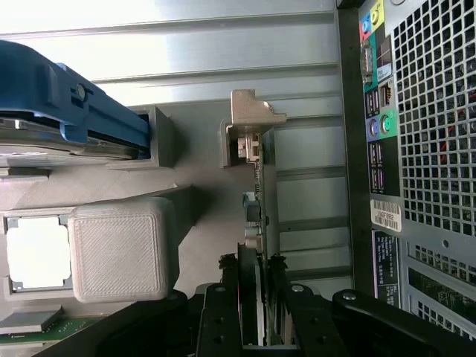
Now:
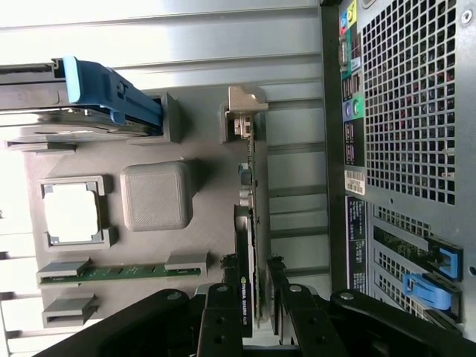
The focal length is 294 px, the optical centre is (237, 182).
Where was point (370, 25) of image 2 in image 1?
[404, 24]
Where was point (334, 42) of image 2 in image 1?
[354, 49]
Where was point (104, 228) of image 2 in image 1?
hidden
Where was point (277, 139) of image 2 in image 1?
[288, 162]
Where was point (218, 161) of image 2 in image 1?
[218, 188]
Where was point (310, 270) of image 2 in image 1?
hidden
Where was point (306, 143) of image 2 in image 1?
[322, 167]
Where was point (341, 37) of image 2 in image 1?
[363, 43]
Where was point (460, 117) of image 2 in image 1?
out of view
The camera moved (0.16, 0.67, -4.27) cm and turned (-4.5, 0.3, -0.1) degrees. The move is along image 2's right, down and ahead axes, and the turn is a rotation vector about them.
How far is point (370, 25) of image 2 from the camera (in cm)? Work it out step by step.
Same point in image 1: (404, 24)
Lens distortion: small
Without the rotation = (404, 24) rotated by (4.5, -0.3, 0.1) degrees = (410, -6)
Disparity in x = 410 − 370 = 40 px
Pixels from centre = 410 − 237 = 173 px
Depth = (focal length × move right − pixels from centre × move ahead) ÷ disparity = (294 × 0.16 − 173 × (-4.27)) ÷ 40 = (47.04 − (-738.71)) ÷ 40 = 785.75 ÷ 40 = 19.6 cm
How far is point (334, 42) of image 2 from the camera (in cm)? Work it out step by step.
Same point in image 1: (354, 49)
Lens distortion: small
Without the rotation = (354, 49) rotated by (4.5, -0.3, 0.1) degrees = (357, 21)
Disparity in x = 357 − 334 = 23 px
Pixels from centre = 357 − 237 = 120 px
Depth = (focal length × move right − pixels from centre × move ahead) ÷ disparity = (294 × 0.16 − 120 × (-4.27)) ÷ 23 = (47.04 − (-512.4)) ÷ 23 = 559.44 ÷ 23 = 24.3 cm
